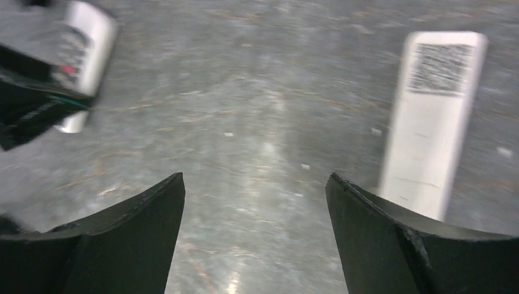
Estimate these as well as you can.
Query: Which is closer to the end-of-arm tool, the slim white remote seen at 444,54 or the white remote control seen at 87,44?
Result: slim white remote
